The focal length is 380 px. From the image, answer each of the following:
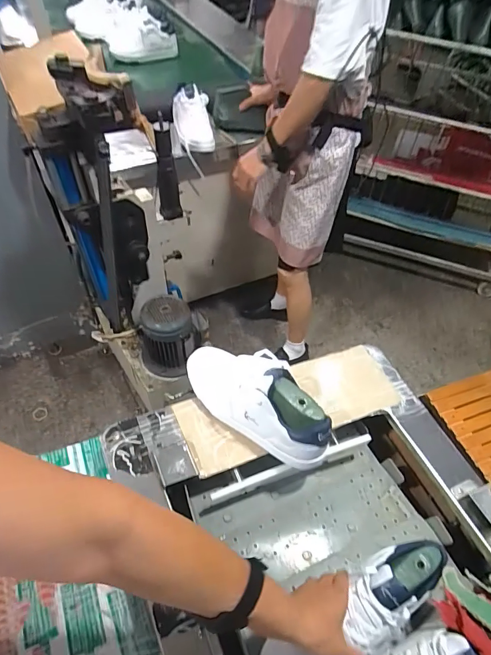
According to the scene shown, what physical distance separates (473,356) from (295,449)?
5.216 feet

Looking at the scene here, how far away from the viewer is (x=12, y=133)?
1.236 meters

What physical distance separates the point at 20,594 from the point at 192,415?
0.404 metres

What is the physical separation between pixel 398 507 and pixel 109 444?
53.9 centimetres

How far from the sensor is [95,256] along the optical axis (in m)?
1.254

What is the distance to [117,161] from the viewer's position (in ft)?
4.809

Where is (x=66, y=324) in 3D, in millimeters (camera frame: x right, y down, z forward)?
(-785, 30, 1734)

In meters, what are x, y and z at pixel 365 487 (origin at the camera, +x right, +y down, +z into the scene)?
(0.229, 0.310, 0.663)

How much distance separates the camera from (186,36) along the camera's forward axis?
210.5 cm

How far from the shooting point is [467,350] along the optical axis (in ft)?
6.079

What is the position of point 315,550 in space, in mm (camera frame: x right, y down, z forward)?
(121, 385, 570)

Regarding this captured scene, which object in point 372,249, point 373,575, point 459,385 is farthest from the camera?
point 372,249

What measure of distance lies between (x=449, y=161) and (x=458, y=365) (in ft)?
3.246

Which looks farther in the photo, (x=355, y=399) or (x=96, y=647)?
(x=355, y=399)

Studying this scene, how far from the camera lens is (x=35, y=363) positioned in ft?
5.596

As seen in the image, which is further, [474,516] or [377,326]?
[377,326]

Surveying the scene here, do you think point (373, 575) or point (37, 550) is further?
point (373, 575)

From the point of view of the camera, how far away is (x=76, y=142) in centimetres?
100.9

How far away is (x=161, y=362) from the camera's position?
1.398 m

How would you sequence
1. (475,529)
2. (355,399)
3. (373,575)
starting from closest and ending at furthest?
(373,575) → (475,529) → (355,399)

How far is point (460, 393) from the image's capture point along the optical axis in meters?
0.918

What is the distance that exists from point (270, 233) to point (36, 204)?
0.775 meters

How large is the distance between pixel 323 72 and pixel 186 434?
88.2 centimetres
